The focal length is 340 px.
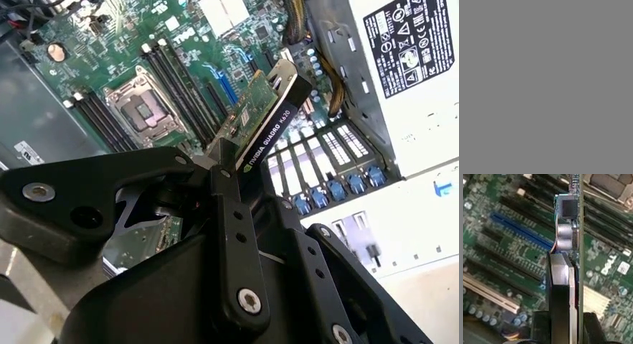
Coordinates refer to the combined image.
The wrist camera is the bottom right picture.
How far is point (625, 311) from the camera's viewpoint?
0.415 metres

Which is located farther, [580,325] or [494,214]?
[494,214]

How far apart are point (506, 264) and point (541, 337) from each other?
0.856 feet

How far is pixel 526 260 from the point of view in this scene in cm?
39.8

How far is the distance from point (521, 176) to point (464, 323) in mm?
178

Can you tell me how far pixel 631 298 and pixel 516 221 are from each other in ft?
0.545

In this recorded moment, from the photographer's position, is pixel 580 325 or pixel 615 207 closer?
pixel 580 325

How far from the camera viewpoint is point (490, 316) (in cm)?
40.1

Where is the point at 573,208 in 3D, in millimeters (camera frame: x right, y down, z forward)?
(12, -24, 160)

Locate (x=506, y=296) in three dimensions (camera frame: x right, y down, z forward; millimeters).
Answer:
(-48, 43, 398)

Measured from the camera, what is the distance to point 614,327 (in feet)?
1.365

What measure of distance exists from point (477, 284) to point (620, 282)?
168mm

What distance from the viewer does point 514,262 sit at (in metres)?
0.397

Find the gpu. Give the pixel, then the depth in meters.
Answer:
(567,216), 0.163 meters

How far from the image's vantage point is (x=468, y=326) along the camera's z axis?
0.387 m

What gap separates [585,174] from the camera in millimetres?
382

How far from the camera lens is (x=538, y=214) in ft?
1.275
